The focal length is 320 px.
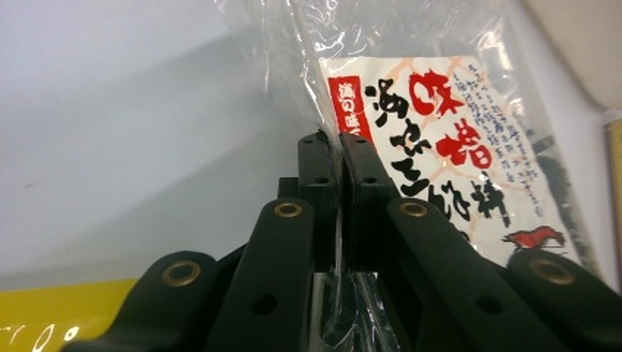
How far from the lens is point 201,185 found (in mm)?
120

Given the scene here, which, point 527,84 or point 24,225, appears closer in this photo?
point 24,225

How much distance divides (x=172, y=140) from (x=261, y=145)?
3.4 cm

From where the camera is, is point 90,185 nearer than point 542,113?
Yes

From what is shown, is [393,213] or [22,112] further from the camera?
[22,112]

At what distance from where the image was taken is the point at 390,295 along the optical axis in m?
0.077

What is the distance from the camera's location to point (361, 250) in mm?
85

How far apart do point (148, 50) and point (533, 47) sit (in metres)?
0.229

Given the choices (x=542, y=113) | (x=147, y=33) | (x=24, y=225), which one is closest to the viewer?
(x=24, y=225)

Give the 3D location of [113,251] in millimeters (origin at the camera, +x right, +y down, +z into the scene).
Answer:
(-66, 25, 105)

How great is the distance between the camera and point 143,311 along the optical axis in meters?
0.051

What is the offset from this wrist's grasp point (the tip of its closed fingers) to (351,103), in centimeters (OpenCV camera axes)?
(1.0, -2.2, 0.8)

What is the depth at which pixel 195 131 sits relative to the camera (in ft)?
0.407

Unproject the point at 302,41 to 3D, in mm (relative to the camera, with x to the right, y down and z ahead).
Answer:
(-3, -56, 133)

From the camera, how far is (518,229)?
0.122 m

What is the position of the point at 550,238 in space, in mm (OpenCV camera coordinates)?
(98, 25, 129)

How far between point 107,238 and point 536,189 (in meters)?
0.169

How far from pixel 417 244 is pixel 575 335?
0.089ft

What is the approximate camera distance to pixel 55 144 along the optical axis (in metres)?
0.107

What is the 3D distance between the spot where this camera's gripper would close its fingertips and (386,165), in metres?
0.021

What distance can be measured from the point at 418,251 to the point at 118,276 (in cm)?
9.6

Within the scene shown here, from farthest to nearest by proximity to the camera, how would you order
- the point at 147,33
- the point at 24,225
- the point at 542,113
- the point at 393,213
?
the point at 542,113 > the point at 147,33 > the point at 24,225 > the point at 393,213

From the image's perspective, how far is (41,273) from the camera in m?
0.098

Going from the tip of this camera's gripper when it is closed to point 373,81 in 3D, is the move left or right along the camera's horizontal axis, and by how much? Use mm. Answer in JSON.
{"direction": "right", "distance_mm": 19}

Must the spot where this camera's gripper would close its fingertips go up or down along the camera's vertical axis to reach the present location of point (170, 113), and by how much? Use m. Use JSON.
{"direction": "up", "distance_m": 0.020}

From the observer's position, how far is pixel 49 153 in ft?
0.349
